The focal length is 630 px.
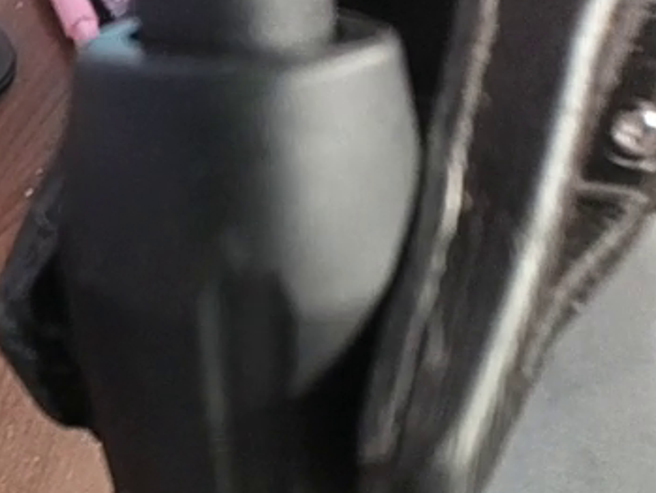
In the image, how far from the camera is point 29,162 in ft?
1.470

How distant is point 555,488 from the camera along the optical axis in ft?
1.694

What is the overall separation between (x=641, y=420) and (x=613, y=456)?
0.077m

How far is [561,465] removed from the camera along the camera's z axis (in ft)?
1.746

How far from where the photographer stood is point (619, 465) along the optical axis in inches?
22.38

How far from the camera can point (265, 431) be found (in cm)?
4.5

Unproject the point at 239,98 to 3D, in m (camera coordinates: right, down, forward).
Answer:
(-0.005, -0.009, 0.038)

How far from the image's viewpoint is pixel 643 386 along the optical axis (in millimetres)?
653

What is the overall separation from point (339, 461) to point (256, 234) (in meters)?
0.020

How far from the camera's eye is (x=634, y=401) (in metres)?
0.632

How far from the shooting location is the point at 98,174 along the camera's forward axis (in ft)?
0.133

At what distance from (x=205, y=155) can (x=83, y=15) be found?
0.572m

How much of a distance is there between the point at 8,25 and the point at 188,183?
0.588 m

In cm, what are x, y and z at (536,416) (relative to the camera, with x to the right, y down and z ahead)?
(19.4, 15.6, 55.1)

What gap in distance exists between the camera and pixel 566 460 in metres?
0.541

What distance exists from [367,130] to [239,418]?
0.87 inches

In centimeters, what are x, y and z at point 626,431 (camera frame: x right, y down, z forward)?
(31.7, 19.3, 60.1)
